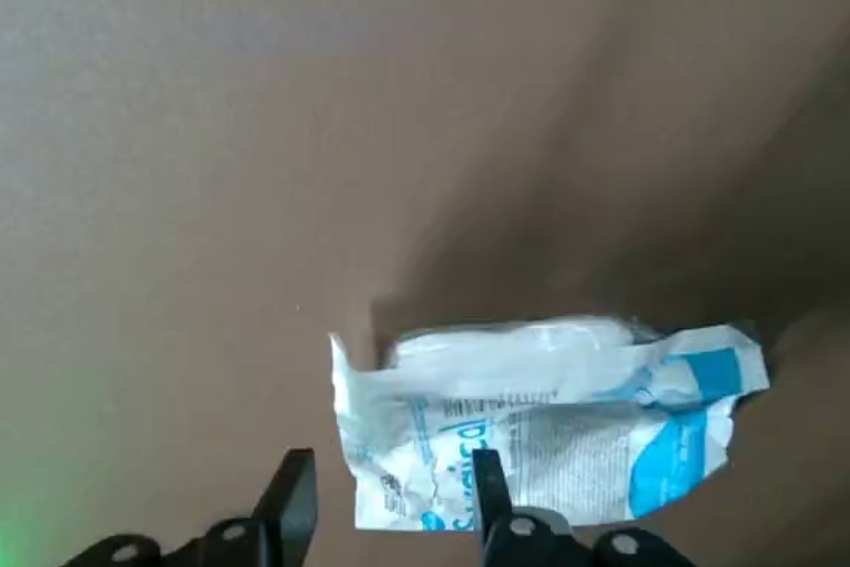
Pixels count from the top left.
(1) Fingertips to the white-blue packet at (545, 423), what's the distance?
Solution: Roughly 4.3 centimeters.
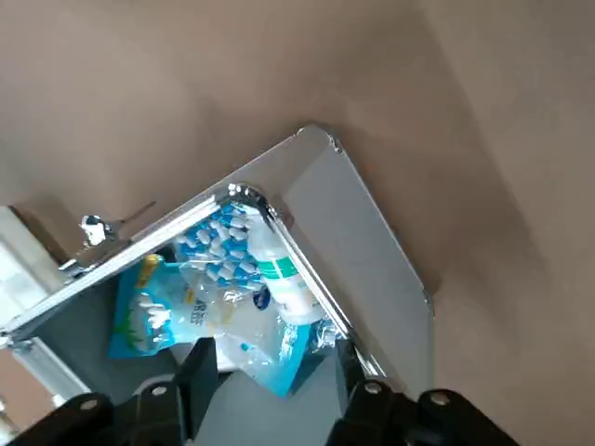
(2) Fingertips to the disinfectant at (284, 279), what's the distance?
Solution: Roughly 7.4 centimeters.
